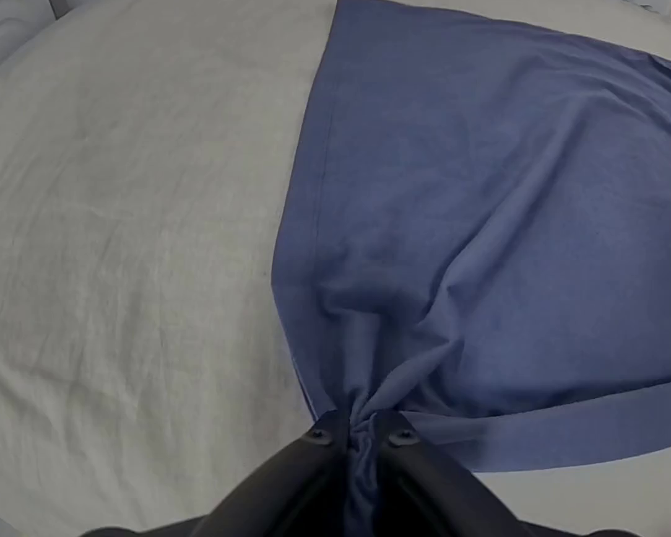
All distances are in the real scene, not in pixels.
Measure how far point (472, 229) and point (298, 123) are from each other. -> around 14.0 centimetres
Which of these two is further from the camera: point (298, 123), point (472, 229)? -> point (298, 123)
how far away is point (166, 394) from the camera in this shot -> around 14.0 centimetres
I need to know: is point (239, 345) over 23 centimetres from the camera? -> no
